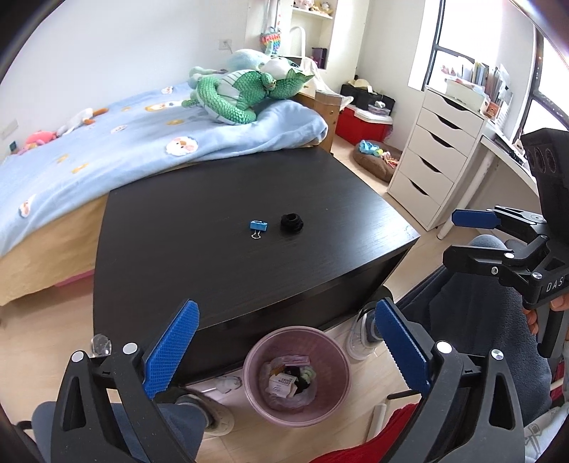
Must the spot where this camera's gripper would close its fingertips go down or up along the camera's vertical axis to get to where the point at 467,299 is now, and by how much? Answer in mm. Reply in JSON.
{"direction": "down", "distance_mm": 44}

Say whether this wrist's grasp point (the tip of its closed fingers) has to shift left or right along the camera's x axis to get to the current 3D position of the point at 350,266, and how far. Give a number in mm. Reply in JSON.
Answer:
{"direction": "right", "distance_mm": 96}

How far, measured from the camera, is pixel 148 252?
296mm

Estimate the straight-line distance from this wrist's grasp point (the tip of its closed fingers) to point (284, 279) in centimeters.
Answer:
16.6

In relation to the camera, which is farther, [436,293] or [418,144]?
[418,144]

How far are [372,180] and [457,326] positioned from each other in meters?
1.193

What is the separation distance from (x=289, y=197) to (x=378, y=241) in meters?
0.186

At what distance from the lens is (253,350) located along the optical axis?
1.235 ft

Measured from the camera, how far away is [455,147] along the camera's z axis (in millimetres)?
706

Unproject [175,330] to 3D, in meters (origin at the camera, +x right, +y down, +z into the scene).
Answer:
(-0.051, 0.041, 0.085)

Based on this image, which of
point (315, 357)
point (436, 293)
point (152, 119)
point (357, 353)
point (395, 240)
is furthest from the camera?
point (152, 119)

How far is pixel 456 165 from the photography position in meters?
0.737

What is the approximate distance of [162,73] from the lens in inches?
37.24

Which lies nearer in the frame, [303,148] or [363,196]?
[363,196]

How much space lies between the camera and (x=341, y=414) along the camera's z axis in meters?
0.456

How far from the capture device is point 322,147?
63.5 centimetres

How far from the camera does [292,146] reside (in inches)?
22.13

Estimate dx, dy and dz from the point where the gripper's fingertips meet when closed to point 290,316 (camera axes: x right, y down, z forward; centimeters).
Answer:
(0.6, 10.8, 27.0)

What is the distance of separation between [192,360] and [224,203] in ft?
1.044

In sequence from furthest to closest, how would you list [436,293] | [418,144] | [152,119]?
[418,144]
[152,119]
[436,293]

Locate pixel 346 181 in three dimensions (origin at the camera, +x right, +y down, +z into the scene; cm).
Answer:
(13.8, -14.0, 48.5)

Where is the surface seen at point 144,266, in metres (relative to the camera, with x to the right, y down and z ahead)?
(-0.215, 0.038, 0.278)

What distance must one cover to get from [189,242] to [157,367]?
0.919ft

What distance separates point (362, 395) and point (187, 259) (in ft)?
1.936

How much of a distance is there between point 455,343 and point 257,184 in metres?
0.454

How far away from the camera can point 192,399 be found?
1.235 feet

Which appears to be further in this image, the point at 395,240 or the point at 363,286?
the point at 363,286
